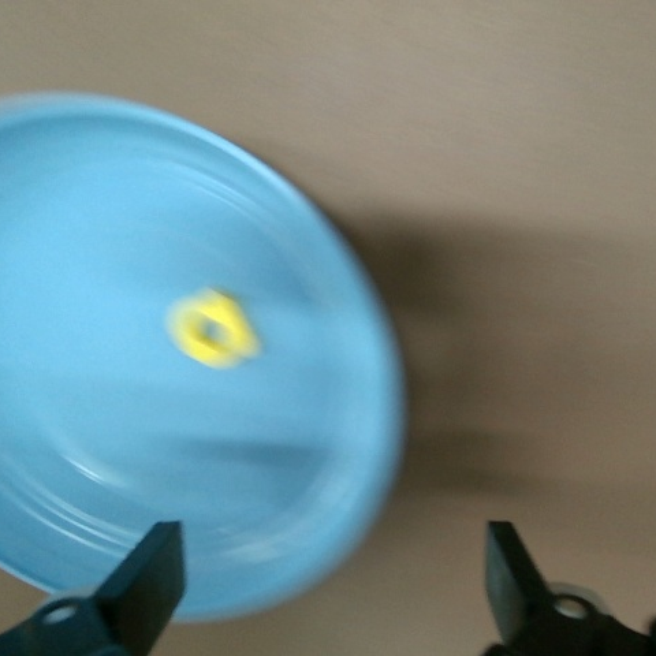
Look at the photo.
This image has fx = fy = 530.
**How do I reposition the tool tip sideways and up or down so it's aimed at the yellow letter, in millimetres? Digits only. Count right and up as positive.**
-46, 61

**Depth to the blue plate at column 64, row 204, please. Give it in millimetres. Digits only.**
182

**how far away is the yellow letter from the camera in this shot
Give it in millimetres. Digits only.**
193

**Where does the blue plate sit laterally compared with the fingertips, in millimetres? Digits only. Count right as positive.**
-95

